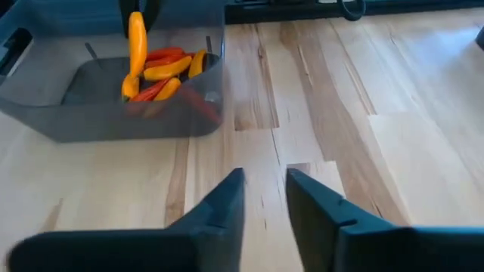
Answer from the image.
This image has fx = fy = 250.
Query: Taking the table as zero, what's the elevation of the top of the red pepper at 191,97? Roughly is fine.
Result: 65 millimeters
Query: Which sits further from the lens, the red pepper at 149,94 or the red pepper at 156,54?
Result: The red pepper at 156,54
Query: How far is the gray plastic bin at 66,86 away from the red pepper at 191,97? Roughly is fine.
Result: 187 millimeters
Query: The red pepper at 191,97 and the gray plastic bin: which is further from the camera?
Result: The gray plastic bin
